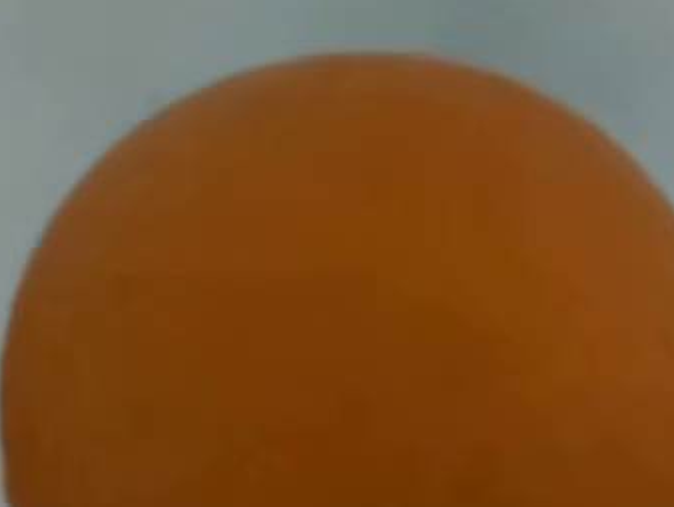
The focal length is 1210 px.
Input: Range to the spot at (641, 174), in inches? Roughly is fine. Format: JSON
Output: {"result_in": 14}
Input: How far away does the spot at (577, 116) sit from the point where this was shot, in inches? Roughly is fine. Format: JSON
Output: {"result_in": 14}
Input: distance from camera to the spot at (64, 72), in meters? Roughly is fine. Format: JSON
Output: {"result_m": 0.34}
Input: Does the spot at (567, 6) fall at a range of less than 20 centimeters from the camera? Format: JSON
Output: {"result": false}
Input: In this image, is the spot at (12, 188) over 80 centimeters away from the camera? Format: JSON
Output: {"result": false}
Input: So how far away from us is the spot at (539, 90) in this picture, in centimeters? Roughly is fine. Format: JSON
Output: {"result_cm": 34}
